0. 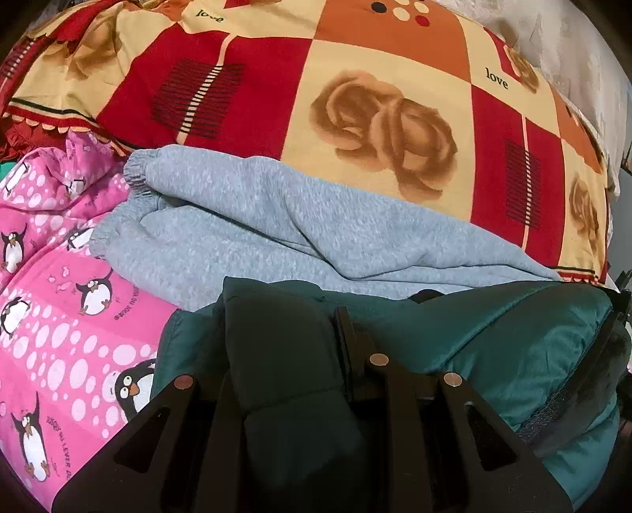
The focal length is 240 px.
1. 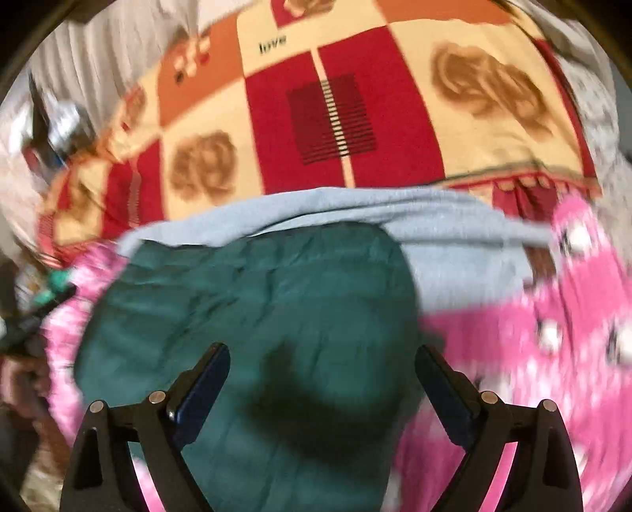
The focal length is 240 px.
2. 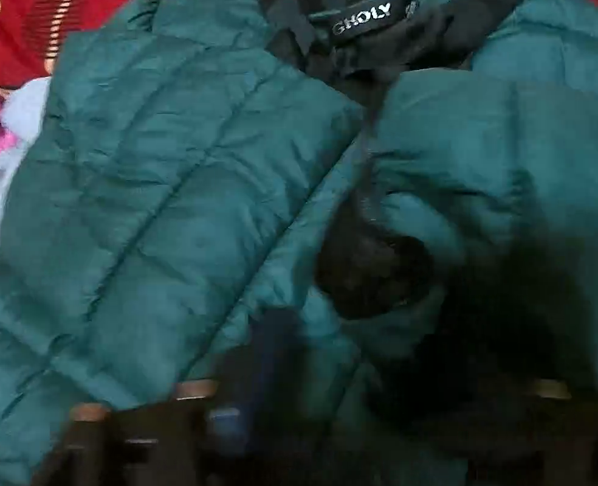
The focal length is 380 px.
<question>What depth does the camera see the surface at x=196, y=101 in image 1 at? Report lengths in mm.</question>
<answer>Approximately 353mm.</answer>
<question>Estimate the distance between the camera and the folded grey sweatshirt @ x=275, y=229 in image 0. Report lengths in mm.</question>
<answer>Approximately 224mm.</answer>
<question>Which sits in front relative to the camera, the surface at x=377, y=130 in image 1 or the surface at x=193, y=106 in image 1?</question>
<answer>The surface at x=377, y=130 in image 1.</answer>
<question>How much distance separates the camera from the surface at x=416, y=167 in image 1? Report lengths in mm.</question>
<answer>Approximately 285mm.</answer>
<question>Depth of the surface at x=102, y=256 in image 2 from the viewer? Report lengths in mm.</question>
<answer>Approximately 140mm.</answer>
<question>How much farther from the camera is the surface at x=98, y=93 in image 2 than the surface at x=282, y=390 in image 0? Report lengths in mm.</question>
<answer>121mm.</answer>
